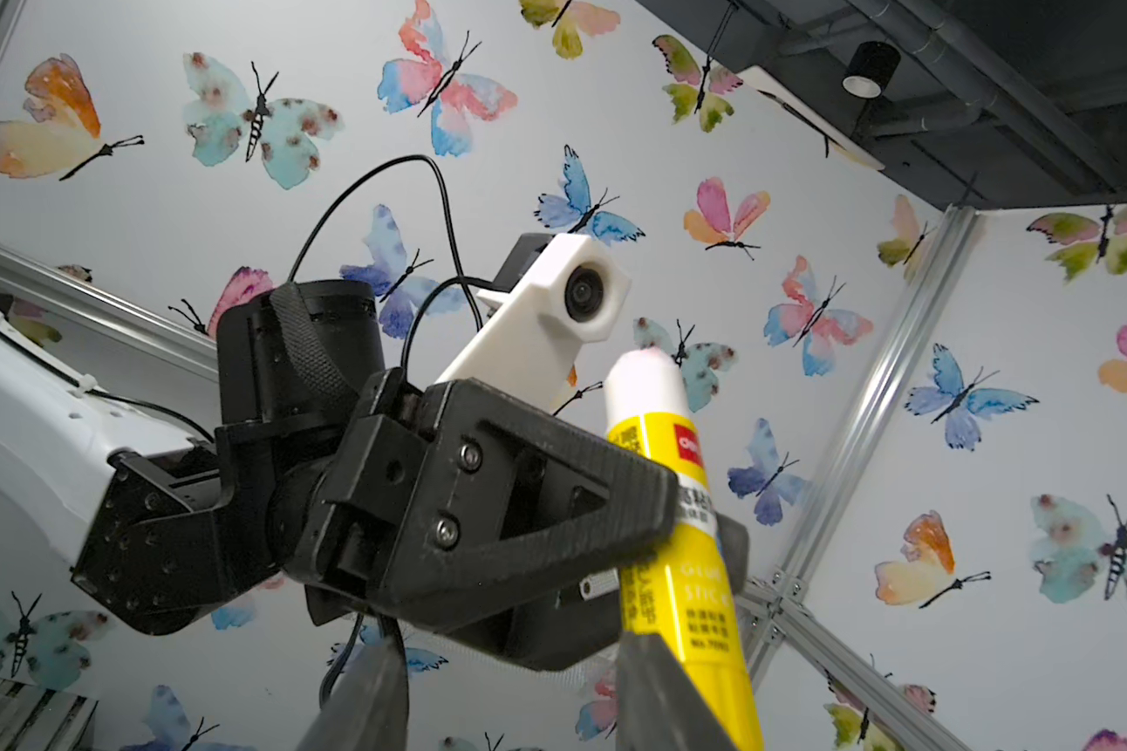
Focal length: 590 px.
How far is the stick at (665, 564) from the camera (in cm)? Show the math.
Real size ≈ 2.2 cm
Edge pixels: (619, 575), (720, 553)
Size in the image = √((720 − 619)² + (575 − 553)²) = 103 px
Distance from the camera = focal length × real size ÷ size in the image = 590 × 2.2 ÷ 103 = 12.6 cm
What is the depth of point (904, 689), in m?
0.647
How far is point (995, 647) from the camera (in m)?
0.590
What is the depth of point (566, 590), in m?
0.175
